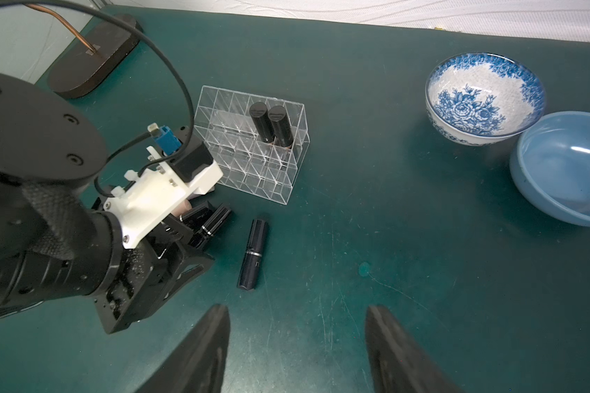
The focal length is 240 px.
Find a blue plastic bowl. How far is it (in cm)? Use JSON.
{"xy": [566, 169], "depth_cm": 27.0}
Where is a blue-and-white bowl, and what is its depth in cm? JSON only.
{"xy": [483, 97], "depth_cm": 30.6}
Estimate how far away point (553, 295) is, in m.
0.233
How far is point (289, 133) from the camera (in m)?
0.279
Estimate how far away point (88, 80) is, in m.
0.458
